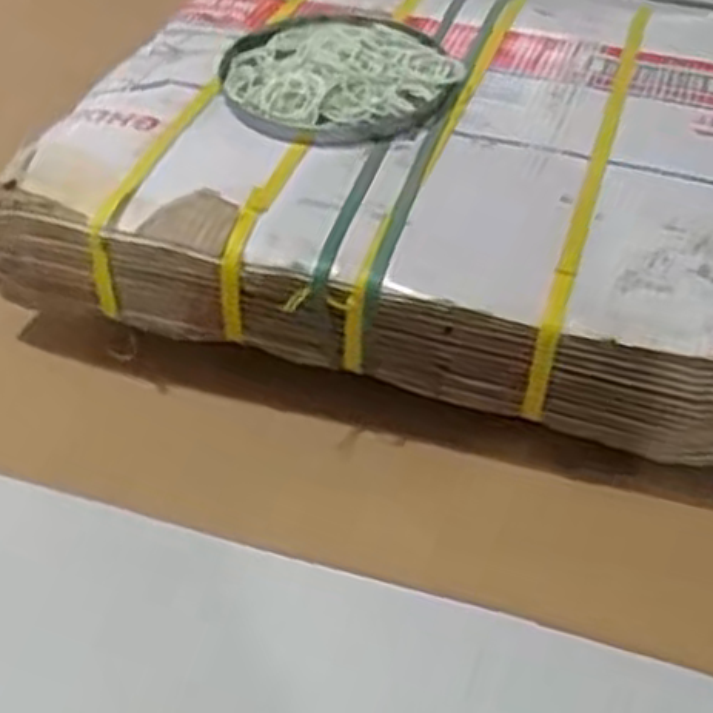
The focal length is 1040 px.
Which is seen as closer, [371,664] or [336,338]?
[371,664]

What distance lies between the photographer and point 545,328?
600 millimetres

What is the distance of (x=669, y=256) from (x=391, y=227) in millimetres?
174

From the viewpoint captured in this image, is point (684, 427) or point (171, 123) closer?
point (684, 427)

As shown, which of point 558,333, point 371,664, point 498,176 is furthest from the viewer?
point 498,176

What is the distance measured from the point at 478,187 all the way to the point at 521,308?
121 millimetres

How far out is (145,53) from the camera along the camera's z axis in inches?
32.87

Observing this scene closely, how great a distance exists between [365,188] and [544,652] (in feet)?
1.04

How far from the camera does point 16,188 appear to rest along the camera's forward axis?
0.69 m

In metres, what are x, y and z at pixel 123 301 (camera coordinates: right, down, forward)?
(-0.154, -0.037, 0.703)

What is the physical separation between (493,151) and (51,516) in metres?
0.37

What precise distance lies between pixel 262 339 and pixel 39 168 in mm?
188

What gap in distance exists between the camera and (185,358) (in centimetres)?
72.1

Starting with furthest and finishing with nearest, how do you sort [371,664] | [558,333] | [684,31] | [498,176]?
1. [684,31]
2. [498,176]
3. [558,333]
4. [371,664]

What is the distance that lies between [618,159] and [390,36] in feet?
0.69

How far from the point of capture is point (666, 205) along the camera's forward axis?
658 mm

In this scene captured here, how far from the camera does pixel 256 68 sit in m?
0.77

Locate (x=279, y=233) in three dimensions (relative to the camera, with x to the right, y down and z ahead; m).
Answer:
(-0.048, -0.078, 0.661)

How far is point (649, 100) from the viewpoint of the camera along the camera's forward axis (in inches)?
29.62

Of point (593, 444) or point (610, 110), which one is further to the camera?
point (610, 110)

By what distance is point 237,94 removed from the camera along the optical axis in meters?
0.76

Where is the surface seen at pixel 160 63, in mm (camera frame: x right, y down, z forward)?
(-151, -227, 816)

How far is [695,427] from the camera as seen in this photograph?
0.60 m
